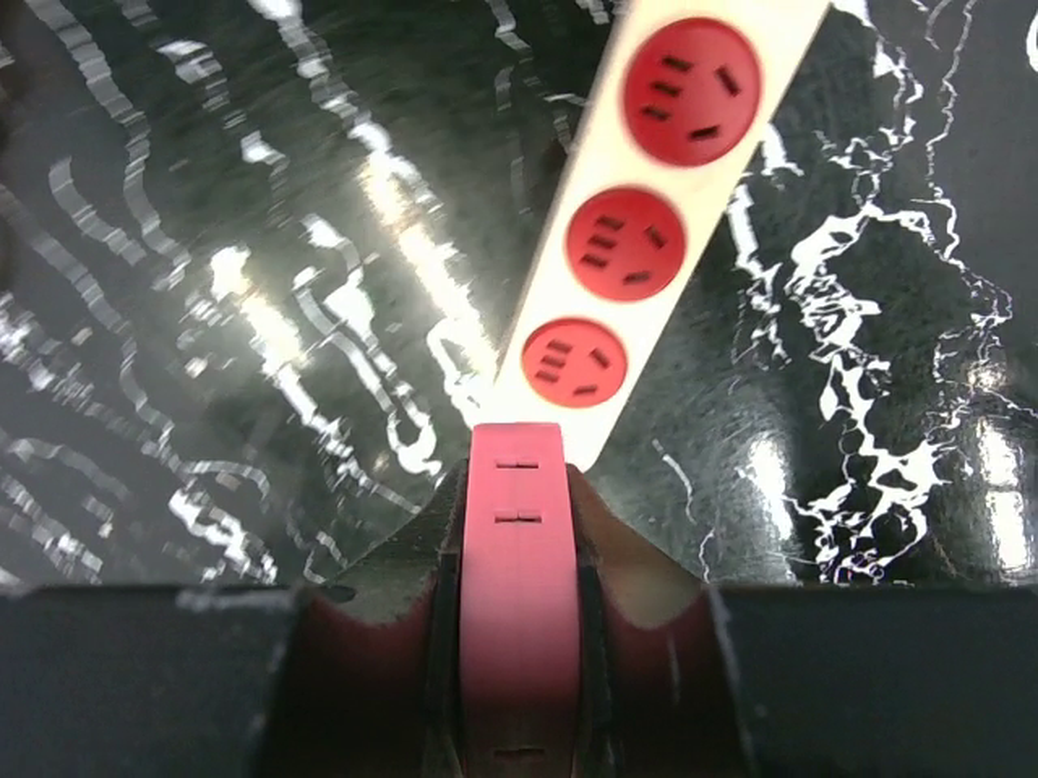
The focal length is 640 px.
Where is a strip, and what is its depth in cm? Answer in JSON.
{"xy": [651, 180], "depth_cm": 18.1}
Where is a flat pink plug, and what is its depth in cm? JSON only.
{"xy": [514, 569], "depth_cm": 9.3}
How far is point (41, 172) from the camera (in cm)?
22.6
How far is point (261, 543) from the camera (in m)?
0.331
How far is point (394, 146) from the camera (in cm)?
21.1
